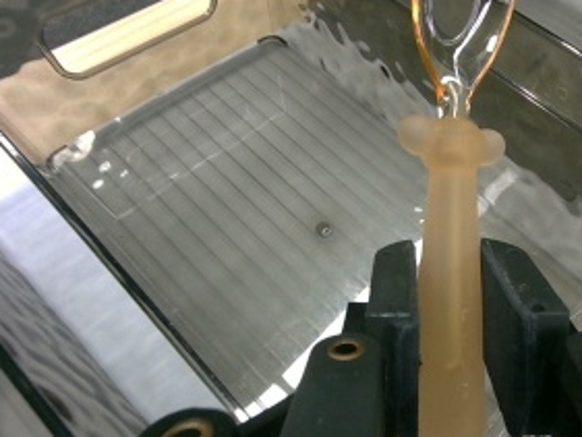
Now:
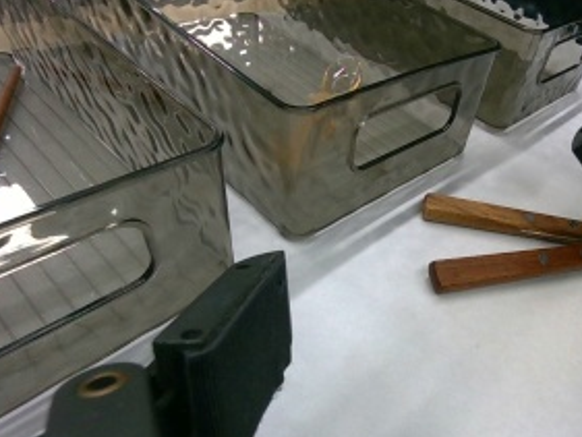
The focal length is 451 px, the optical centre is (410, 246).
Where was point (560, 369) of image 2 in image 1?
out of view
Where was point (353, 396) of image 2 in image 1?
out of view
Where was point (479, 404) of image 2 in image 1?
out of view
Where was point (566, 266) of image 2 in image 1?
out of view
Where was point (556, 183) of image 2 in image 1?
out of view
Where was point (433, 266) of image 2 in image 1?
out of view
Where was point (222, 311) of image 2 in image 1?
on the gripper
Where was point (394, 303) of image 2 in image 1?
out of view
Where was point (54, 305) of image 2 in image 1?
out of view
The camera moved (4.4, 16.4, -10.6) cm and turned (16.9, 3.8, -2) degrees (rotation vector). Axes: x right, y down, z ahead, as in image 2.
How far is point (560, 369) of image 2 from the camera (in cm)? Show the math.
Match in image 1: out of view, so can't triangulate
Estimated depth ~ 20.7 cm
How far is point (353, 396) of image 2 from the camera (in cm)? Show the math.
Match in image 1: out of view, so can't triangulate
Estimated depth ~ 18.0 cm
